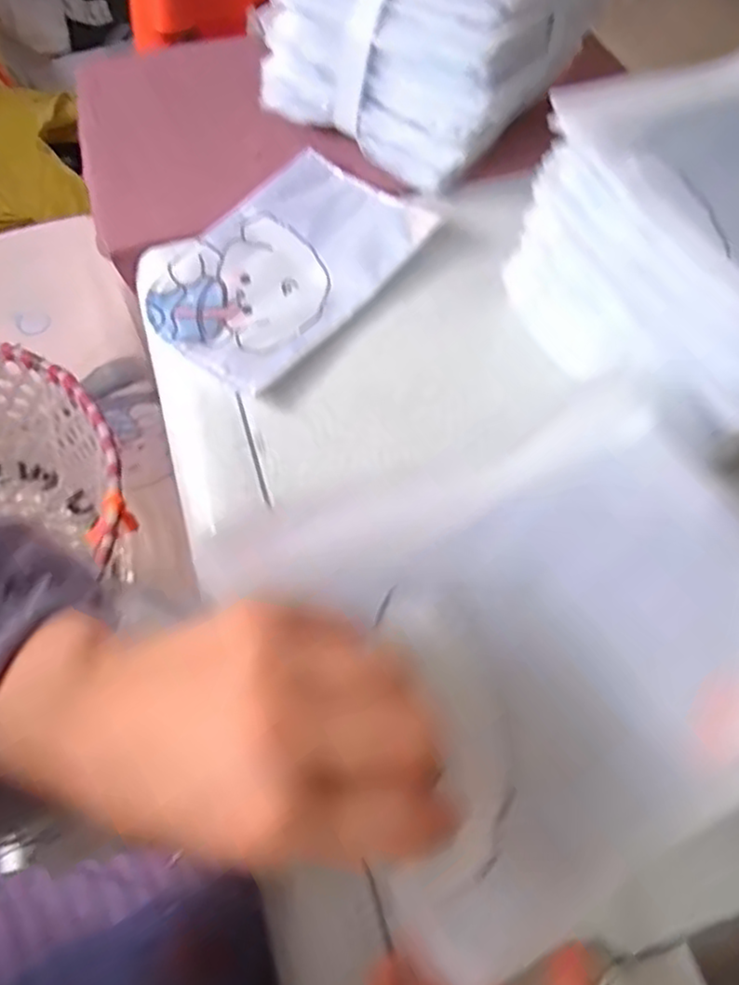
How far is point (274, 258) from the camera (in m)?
0.525
